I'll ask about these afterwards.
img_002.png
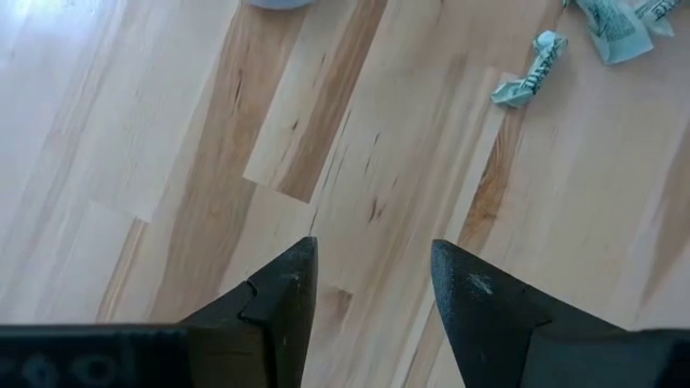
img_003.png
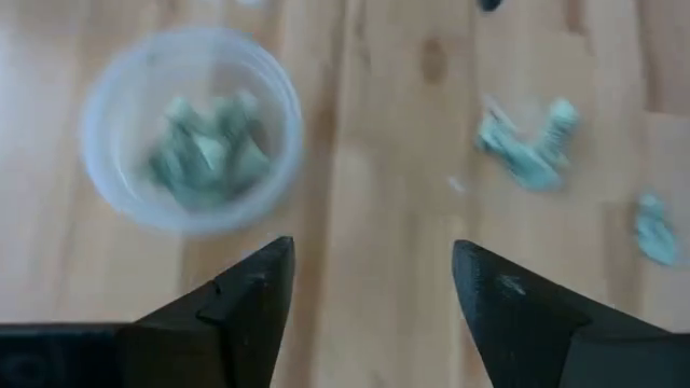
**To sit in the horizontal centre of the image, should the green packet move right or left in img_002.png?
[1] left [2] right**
[1] left

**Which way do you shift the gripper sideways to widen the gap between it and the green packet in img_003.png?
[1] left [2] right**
[2] right

